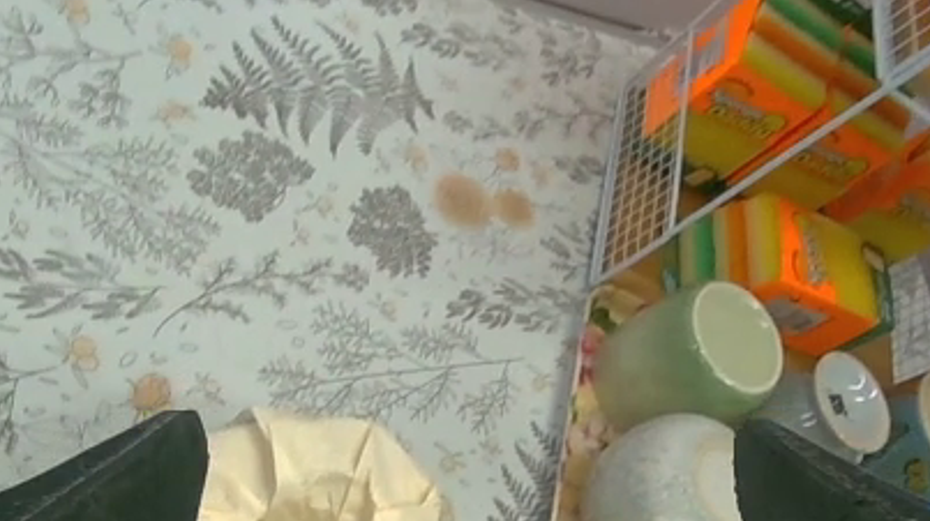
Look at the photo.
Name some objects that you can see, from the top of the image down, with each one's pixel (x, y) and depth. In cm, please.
- orange tea box: [822, 289], 61.4 cm
- pale green mug: [711, 349], 51.8 cm
- white ceramic mug: [841, 406], 55.7 cm

